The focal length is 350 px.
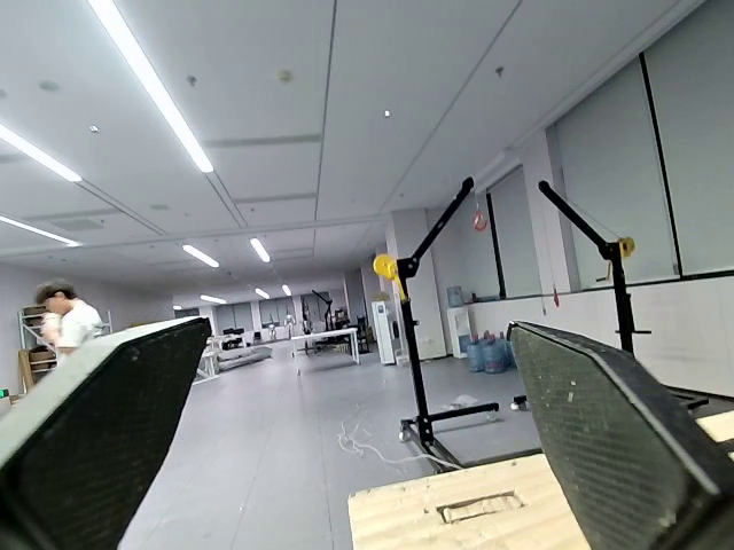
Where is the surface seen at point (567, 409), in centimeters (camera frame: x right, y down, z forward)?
(4.1, 2.2, 7.1)

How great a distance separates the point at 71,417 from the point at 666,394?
0.090 meters

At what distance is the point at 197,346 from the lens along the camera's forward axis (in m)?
0.091

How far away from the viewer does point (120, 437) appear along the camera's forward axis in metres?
0.061

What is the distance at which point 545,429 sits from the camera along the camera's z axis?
0.081 m

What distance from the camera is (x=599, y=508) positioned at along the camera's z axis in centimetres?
6.1

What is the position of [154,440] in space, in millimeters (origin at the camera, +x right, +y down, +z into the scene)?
(-44, 29, 73)

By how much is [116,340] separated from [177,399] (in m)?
0.024

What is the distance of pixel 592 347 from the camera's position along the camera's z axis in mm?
66

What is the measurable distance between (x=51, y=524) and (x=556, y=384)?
0.089 meters

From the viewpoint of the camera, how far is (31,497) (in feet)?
0.141

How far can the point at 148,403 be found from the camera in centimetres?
7.1

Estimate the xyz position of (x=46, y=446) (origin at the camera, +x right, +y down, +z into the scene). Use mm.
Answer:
(-42, 19, 45)

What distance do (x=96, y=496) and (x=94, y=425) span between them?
11 millimetres

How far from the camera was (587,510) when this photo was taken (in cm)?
6.4

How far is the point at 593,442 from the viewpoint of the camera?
0.205ft
